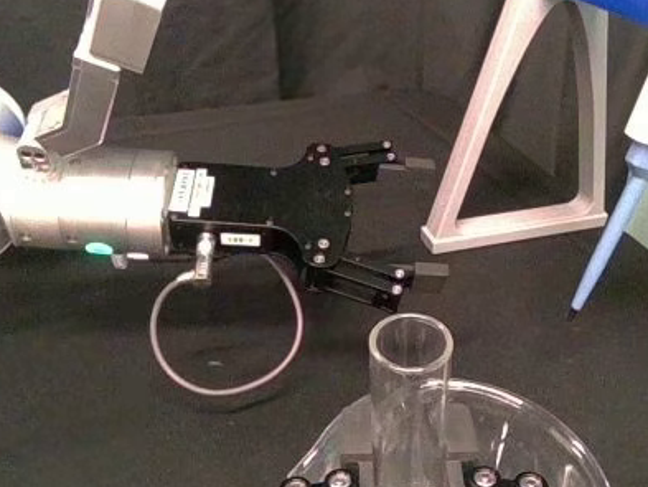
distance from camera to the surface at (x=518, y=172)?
That's 63.0 centimetres.
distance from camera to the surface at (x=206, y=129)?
That's 71.7 centimetres.
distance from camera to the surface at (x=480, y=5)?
That's 77.1 centimetres.
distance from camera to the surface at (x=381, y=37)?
That's 78.3 centimetres.
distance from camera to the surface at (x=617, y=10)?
That's 35.4 centimetres.
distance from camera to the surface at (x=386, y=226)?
That's 54.7 centimetres.
